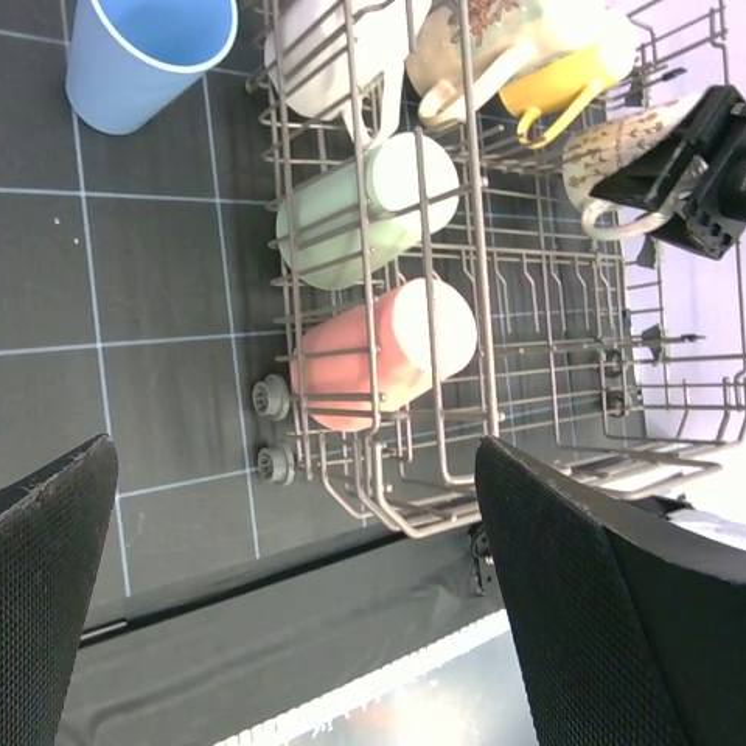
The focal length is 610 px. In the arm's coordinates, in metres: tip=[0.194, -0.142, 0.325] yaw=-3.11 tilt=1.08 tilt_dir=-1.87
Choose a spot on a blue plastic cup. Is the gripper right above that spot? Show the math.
Blue plastic cup: pixel (129, 58)
Going straight down, the gripper lands at: (58, 443)
Error right in the picture ≈ 0.005 m
Error up in the picture ≈ 0.209 m
Picture right, in the arm's axes = (cos(yaw), sin(yaw)) = (cos(-3.11), sin(-3.11)) = (-1.000, -0.032)
Picture up, in the arm's axes = (-sin(yaw), cos(yaw)) = (0.032, -1.000)
Move = error right * picture right + error up * picture up = 0.005 * (-1.000, -0.032) + 0.209 * (0.032, -1.000) = (0.002, -0.209) m
Goal = tip + move = (0.194, -0.142) + (0.002, -0.209) = (0.196, -0.351) m
Distance to move = sqrt(0.002^2 + (-0.209)^2) = 0.209 m
Lined up (within 0.02 m)? 0.209 >= 0.02, so no
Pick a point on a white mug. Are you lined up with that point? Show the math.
White mug: pixel (381, 39)
Going straight down, the gripper lands at: (58, 443)
Error right in the picture ≈ 0.152 m
Error up in the picture ≈ 0.254 m
Picture right, in the arm's axes = (cos(yaw), sin(yaw)) = (cos(-3.11), sin(-3.11)) = (-1.000, -0.032)
Picture up, in the arm's axes = (-sin(yaw), cos(yaw)) = (0.032, -1.000)
Move = error right * picture right + error up * picture up = 0.152 * (-1.000, -0.032) + 0.254 * (0.032, -1.000) = (-0.144, -0.259) m
Goal = tip + move = (0.194, -0.142) + (-0.144, -0.259) = (0.050, -0.401) m
Distance to move = sqrt((-0.144)^2 + (-0.259)^2) = 0.296 m
Lined up (within 0.02 m)? 0.296 >= 0.02, so no
